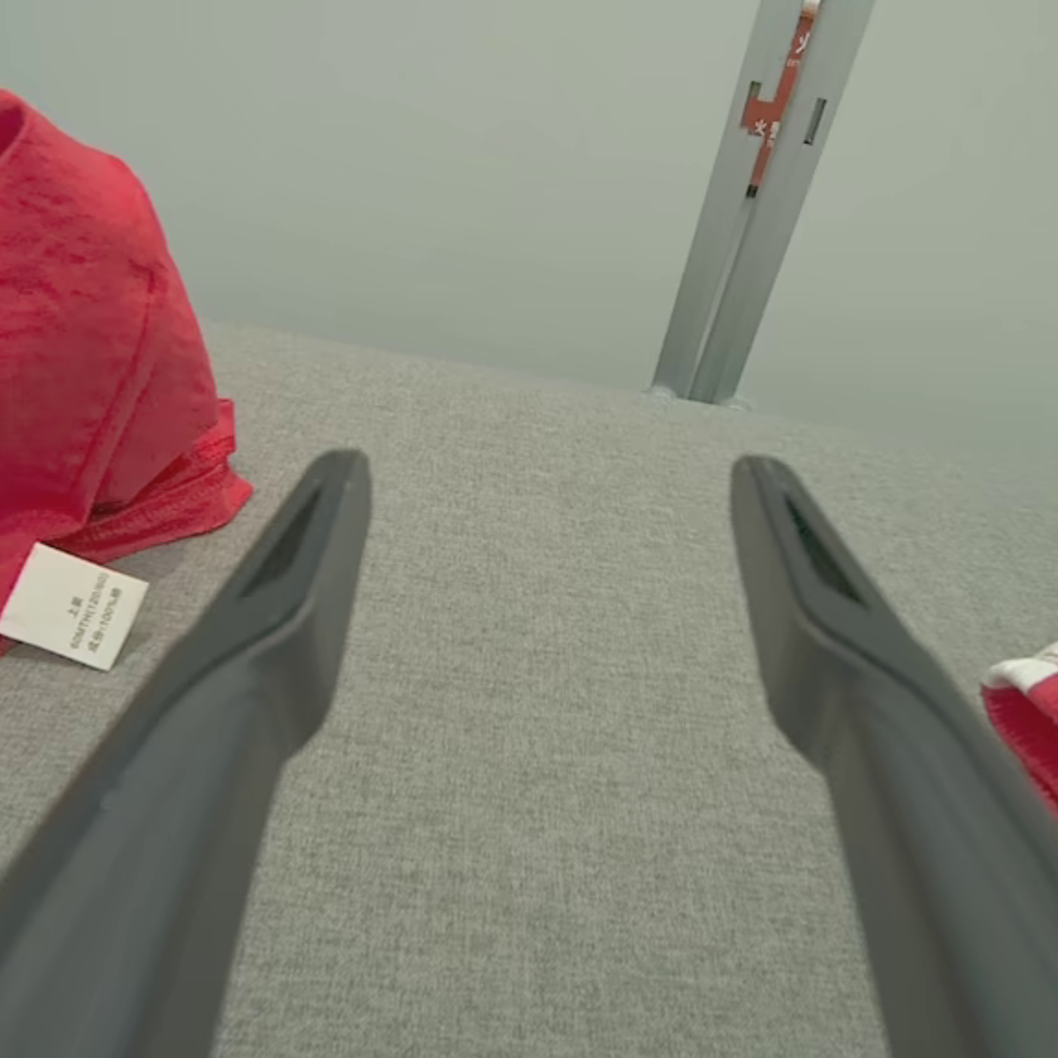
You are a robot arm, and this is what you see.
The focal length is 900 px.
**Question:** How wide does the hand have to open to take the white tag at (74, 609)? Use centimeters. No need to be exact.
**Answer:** 3 centimeters

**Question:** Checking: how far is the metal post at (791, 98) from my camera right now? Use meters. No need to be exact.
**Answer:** 0.67 meters

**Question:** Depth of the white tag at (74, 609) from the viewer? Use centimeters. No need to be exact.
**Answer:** 24 centimeters

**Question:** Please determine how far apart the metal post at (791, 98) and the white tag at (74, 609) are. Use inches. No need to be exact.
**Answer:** 24 inches

